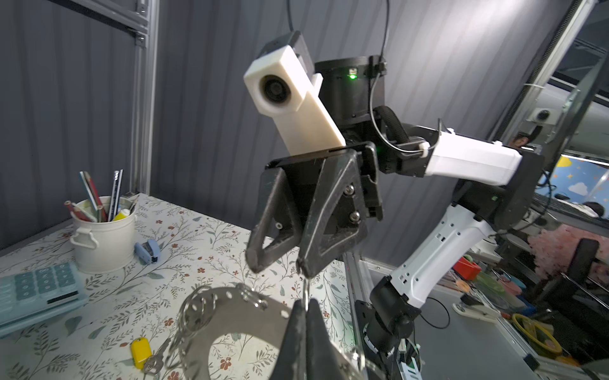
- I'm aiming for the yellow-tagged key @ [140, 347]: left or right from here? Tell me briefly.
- The yellow-tagged key @ [140, 347] lies to the gripper's left.
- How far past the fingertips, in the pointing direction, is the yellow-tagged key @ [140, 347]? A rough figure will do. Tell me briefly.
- Along the tool axis, the yellow-tagged key @ [140, 347] sits beyond the tool tip by 14 cm.
